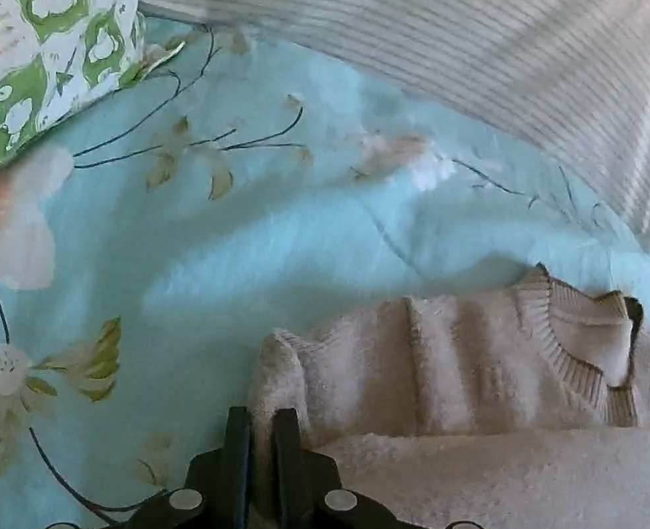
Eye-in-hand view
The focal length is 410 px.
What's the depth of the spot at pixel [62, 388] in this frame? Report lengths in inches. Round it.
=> 5 inches
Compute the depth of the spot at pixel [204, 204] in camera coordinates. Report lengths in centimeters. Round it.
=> 18 centimeters
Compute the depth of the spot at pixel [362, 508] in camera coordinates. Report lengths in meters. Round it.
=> 0.07 meters
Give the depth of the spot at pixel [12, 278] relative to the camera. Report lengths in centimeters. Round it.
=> 13 centimeters
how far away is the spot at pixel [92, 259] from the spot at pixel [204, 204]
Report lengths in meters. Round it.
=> 0.06 meters
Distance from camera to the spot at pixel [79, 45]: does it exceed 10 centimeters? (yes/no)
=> yes
